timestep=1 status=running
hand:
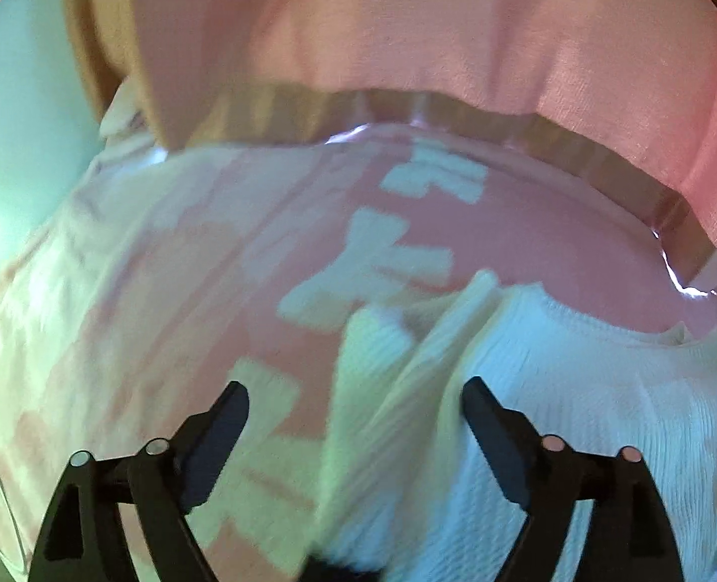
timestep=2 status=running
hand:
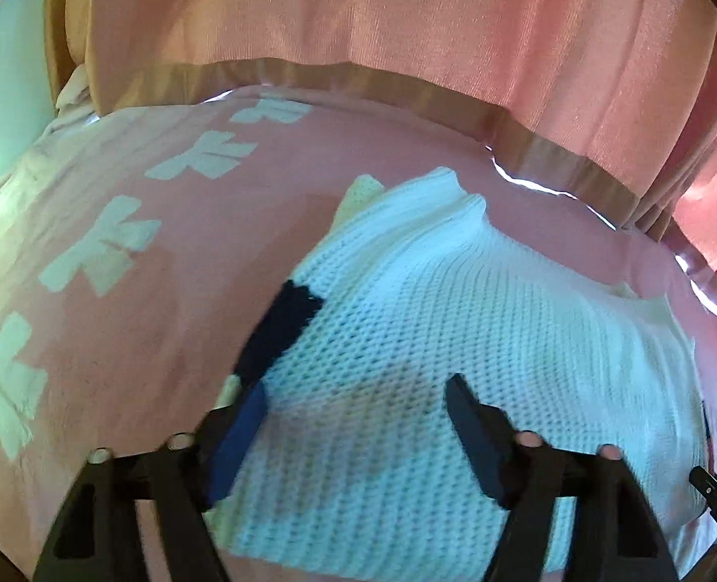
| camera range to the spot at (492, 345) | 5.7 inches |
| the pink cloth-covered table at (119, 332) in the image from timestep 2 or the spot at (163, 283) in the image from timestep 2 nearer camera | The pink cloth-covered table at (119, 332) in the image from timestep 2 |
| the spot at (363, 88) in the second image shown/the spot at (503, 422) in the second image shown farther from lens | The spot at (363, 88) in the second image shown |
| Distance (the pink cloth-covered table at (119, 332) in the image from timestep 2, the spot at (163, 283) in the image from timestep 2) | 1.8 inches |
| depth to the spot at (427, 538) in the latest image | 3.3 inches |
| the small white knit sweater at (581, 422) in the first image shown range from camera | 5.4 inches |
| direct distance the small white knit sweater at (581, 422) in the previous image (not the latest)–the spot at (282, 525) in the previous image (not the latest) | 7.0 inches |
